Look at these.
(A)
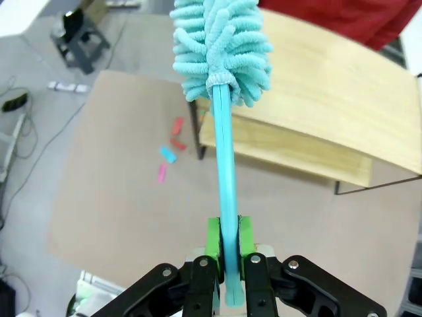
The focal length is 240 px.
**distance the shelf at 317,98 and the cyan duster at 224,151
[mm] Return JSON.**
{"value_mm": 237}

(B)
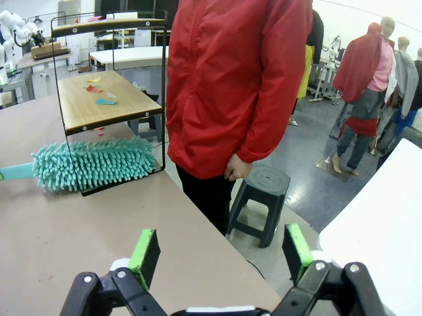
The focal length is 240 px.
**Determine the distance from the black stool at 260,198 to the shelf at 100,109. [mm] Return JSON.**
{"value_mm": 1004}

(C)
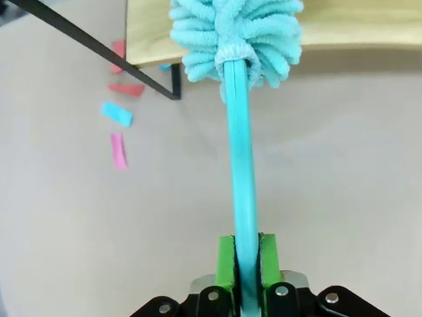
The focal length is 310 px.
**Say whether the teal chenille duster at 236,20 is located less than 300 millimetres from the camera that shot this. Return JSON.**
{"value": true}

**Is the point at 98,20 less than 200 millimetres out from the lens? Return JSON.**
{"value": false}

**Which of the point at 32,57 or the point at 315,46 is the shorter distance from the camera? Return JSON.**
{"value": "point at 315,46"}

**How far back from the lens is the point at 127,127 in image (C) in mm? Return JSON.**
{"value_mm": 434}

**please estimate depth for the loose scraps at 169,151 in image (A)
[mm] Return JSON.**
{"value_mm": 635}

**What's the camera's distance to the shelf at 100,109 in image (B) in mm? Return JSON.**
{"value_mm": 452}

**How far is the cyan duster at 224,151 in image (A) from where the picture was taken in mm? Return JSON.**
{"value_mm": 127}

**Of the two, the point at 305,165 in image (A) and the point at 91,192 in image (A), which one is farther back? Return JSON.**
{"value": "point at 91,192 in image (A)"}

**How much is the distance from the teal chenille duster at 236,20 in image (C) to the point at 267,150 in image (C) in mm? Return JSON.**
{"value_mm": 291}

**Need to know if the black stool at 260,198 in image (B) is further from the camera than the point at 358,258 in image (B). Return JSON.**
{"value": true}

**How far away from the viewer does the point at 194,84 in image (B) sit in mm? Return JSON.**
{"value_mm": 580}

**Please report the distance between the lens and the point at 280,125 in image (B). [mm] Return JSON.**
{"value_mm": 554}

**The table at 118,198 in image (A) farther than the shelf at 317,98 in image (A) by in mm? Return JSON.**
{"value_mm": 306}

